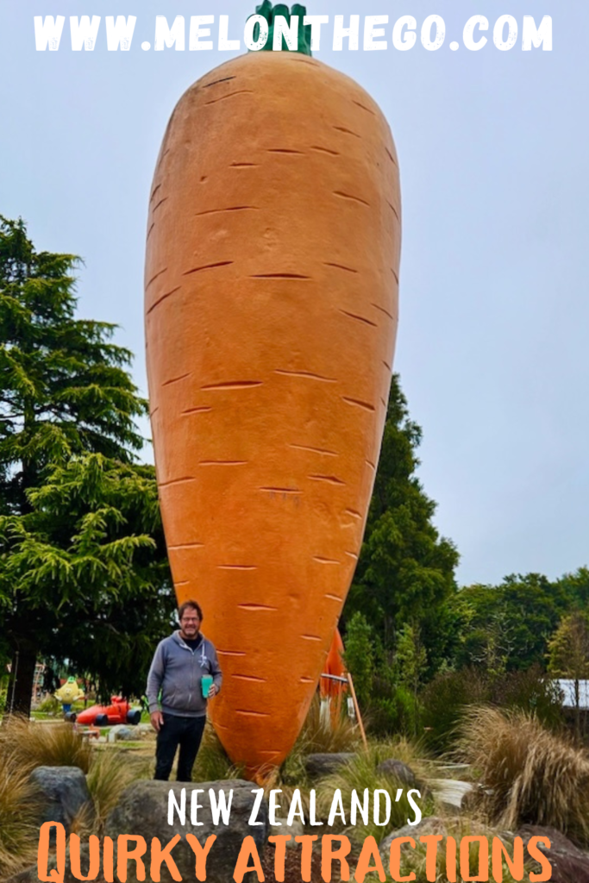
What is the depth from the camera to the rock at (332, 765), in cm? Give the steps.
Edges: (305, 769), (354, 753)
Actual size parallel to the image plane ≈ 33.0 cm
Apparent size = √((354 - 305)² + (769 - 753)²) = 52 px
Focal length ≈ 800 px
Distance from the camera = focal length · actual size / apparent size = 800 · 33.0 / 52 = 507.7 cm
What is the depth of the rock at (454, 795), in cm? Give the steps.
Edges: (429, 781), (472, 789)
Actual size parallel to the image plane ≈ 29.0 cm
Apparent size = √((472 - 429)² + (789 - 781)²) = 44 px
Distance from the camera = focal length · actual size / apparent size = 800 · 29.0 / 44 = 527.3 cm
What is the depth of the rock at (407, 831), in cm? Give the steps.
Edges: (378, 846), (442, 822)
Actual size parallel to the image plane ≈ 30.1 cm
Apparent size = √((442 - 378)² + (846 - 822)²) = 68 px
Distance from the camera = focal length · actual size / apparent size = 800 · 30.1 / 68 = 354.1 cm
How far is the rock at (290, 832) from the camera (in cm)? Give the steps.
Edges: (273, 828), (295, 847)
Actual size parallel to the image plane ≈ 14.7 cm
Apparent size = √((295 - 273)² + (847 - 828)²) = 29 px
Distance from the camera = focal length · actual size / apparent size = 800 · 14.7 / 29 = 405.5 cm
